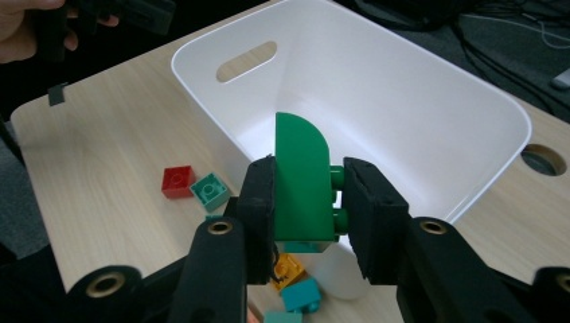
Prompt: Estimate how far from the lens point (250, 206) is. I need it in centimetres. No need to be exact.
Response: Approx. 7 cm.

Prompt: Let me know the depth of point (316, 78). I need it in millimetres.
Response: Approx. 376 mm.

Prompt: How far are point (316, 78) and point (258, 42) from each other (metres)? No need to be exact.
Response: Approx. 0.09 m.

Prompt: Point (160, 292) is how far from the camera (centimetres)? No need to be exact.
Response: Approx. 6 cm.

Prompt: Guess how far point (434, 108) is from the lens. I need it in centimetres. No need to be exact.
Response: Approx. 27 cm.

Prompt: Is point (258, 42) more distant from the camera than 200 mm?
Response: Yes.

